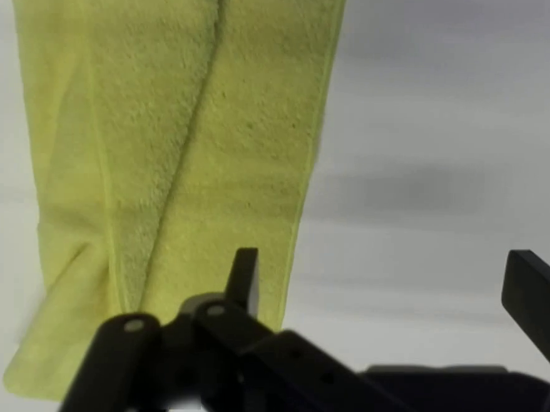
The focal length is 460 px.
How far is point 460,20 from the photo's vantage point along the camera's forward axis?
220 mm

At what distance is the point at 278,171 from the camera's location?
0.267 meters

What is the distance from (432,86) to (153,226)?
0.184 meters

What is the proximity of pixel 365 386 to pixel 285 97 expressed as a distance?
18.7 centimetres

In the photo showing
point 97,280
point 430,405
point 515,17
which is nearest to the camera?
point 430,405

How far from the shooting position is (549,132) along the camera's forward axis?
24.7cm

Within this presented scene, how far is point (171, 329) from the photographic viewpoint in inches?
4.59

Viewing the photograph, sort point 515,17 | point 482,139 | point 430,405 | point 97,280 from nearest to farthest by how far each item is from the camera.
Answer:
point 430,405, point 515,17, point 482,139, point 97,280

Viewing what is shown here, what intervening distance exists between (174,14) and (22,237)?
0.179m

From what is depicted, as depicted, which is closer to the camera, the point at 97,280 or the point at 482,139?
the point at 482,139

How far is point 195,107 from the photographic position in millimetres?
249

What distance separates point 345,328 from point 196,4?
0.236 meters

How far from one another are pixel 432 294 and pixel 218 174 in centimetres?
16.9

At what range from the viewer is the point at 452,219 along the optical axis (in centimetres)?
28.0

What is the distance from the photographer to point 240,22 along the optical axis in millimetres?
226

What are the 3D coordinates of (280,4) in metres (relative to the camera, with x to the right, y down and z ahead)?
(0.003, -0.097, 0.220)

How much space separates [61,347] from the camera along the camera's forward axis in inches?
14.05

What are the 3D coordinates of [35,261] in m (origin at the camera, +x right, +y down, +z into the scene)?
(-0.159, 0.037, 0.314)

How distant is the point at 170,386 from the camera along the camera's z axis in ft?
0.372

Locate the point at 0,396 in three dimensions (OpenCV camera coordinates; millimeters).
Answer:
(-227, 158, 394)

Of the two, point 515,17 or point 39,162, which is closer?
point 515,17

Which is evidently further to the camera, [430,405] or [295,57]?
[295,57]

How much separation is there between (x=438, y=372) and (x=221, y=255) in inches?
8.62
